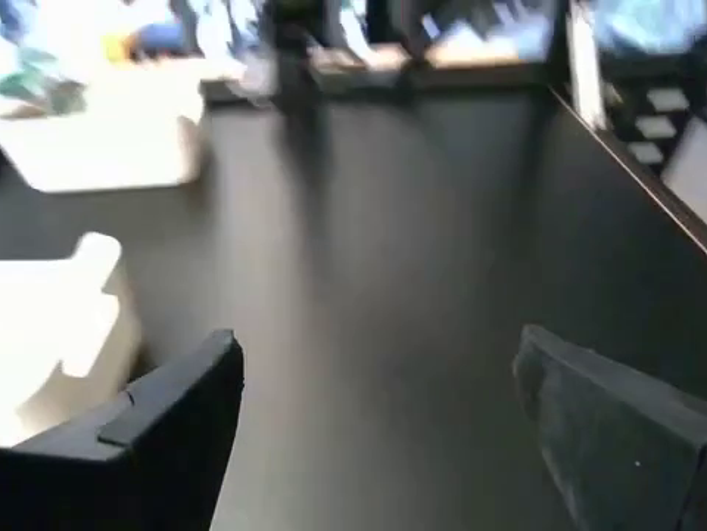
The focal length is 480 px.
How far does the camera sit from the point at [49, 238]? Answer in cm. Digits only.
43.3
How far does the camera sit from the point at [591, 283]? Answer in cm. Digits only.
38.3
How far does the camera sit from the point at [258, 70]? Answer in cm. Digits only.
62.8
